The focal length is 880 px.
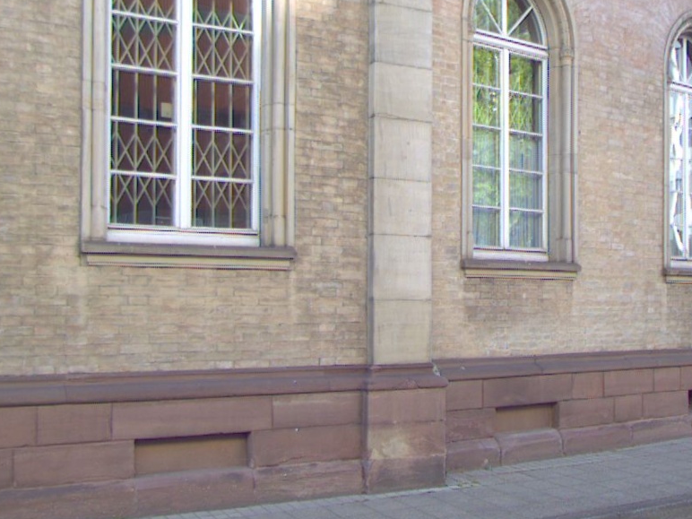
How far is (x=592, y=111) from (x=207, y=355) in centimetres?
482

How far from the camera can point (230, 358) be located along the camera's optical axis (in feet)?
21.1

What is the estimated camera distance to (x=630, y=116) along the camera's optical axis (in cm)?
933

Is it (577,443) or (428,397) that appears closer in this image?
(428,397)

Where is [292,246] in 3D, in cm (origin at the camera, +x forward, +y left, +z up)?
(673, 40, 10)

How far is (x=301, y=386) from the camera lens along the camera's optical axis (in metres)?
6.61

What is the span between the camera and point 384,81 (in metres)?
7.00

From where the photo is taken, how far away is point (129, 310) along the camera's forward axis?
6.17 m

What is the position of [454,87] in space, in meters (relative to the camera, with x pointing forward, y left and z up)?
(7.86, -0.98, 1.47)

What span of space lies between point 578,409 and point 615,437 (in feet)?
1.87

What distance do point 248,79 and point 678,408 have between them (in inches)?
234

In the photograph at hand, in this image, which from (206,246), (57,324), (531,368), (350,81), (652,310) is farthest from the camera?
(652,310)

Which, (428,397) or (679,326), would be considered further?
(679,326)

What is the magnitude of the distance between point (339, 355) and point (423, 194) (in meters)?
1.44

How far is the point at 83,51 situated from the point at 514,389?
4.64 meters

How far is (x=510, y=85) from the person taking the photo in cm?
868

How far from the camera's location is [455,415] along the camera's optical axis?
303 inches

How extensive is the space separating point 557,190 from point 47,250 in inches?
196

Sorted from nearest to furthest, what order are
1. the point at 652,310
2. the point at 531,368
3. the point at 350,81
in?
the point at 350,81, the point at 531,368, the point at 652,310

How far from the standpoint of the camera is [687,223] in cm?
1050

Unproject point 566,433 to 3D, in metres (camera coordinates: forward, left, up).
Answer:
(8.42, -2.13, -1.61)

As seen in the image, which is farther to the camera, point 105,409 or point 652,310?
point 652,310

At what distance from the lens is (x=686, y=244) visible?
1048 cm
